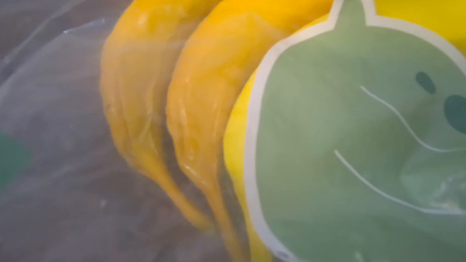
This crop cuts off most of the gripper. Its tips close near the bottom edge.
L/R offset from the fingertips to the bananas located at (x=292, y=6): right by 1.8 cm
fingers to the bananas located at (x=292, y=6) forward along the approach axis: 6.5 cm
